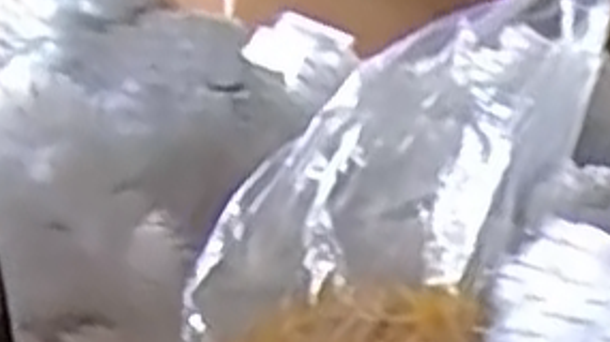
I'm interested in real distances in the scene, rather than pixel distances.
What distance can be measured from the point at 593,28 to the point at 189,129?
0.280 metres

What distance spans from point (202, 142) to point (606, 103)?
306 mm

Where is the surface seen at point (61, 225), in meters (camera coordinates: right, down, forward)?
(-0.146, 0.032, 0.787)

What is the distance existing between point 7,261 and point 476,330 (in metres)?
0.287

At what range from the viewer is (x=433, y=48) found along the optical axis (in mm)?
690

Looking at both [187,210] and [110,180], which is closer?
[110,180]

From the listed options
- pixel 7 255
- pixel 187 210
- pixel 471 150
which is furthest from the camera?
pixel 187 210

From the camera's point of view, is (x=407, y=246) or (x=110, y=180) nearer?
(x=407, y=246)

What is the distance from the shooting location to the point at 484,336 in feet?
2.182

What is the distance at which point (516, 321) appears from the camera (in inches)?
25.27

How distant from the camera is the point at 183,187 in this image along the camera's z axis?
88.2 cm

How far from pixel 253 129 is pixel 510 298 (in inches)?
12.05

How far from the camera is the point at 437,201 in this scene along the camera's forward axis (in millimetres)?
691

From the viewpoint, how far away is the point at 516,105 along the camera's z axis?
0.678m

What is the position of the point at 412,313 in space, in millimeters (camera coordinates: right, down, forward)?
(56, 74, 695)

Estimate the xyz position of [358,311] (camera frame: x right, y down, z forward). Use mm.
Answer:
(28, 72, 686)

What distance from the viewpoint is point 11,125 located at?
0.781 m

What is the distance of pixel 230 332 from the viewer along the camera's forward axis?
734 millimetres

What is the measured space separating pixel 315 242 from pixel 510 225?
3.94 inches

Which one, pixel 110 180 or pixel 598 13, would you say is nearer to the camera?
pixel 598 13

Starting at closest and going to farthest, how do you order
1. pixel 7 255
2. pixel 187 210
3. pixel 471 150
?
pixel 471 150, pixel 7 255, pixel 187 210

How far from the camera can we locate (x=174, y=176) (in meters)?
0.870

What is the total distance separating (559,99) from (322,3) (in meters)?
1.371
